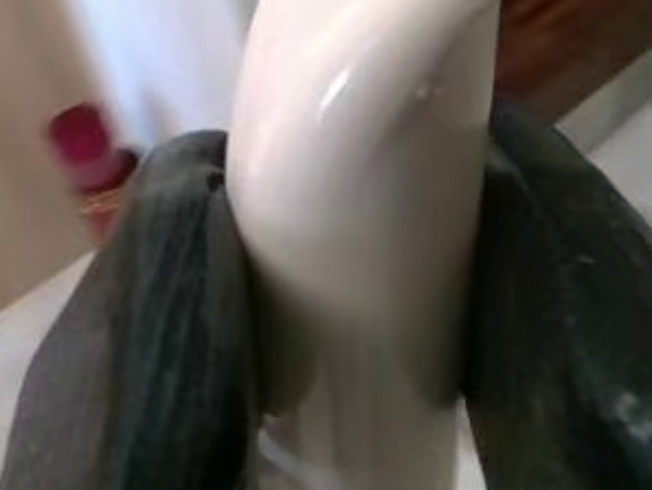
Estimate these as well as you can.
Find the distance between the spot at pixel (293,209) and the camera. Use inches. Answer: Around 2.7 inches.
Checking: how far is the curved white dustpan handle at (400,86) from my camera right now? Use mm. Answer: 60 millimeters or so.
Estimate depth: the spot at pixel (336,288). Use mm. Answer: 72 millimeters from the camera.
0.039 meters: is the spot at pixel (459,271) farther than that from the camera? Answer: yep
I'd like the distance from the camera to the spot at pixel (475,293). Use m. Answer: 0.077 meters from the camera.
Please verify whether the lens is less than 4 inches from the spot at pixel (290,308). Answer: yep
